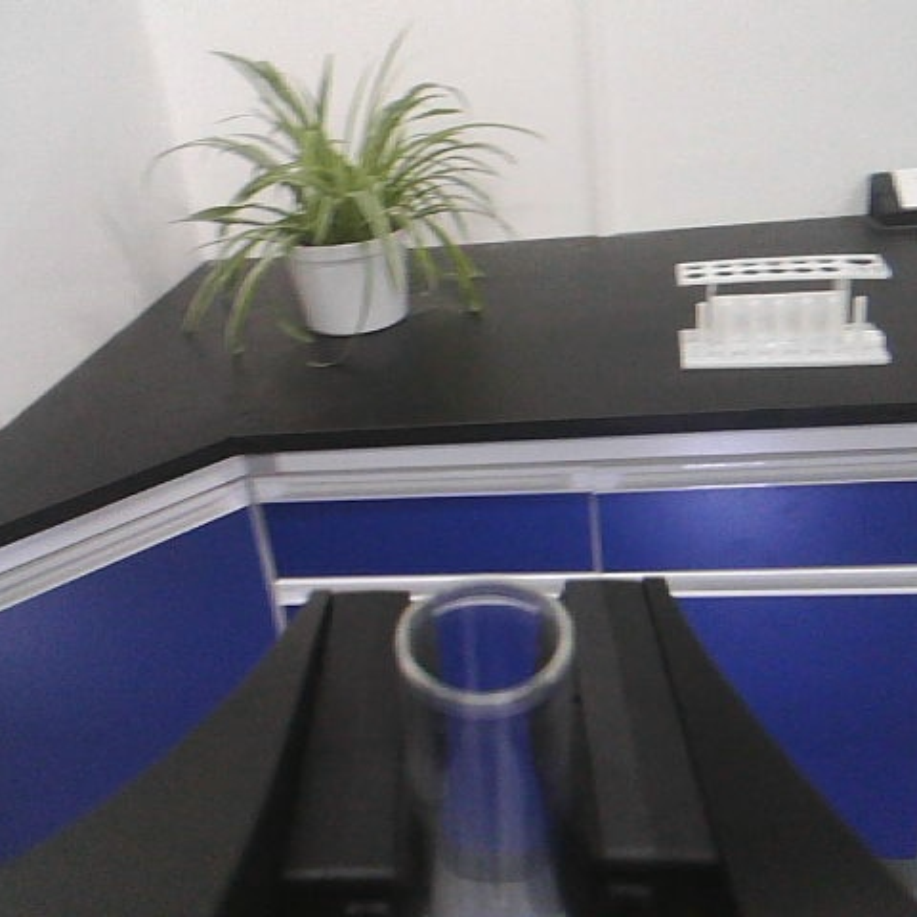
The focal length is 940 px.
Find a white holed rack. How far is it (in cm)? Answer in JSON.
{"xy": [803, 325], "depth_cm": 105.7}
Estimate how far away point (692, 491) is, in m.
1.03
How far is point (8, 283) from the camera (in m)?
1.11
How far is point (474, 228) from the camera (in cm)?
163.2
